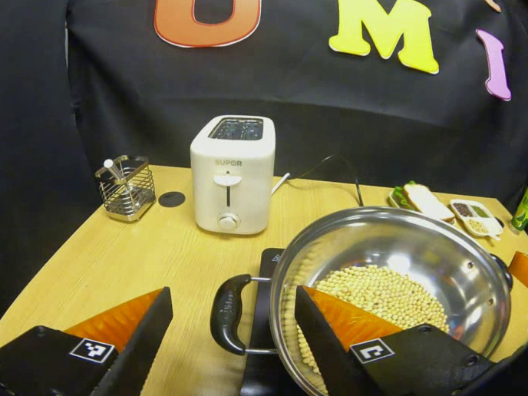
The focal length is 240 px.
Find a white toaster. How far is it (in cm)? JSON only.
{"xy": [232, 173], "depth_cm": 32.0}
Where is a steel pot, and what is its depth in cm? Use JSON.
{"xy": [441, 255], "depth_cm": 21.8}
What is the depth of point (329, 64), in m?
0.493
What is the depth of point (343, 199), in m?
0.489
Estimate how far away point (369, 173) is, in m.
0.612
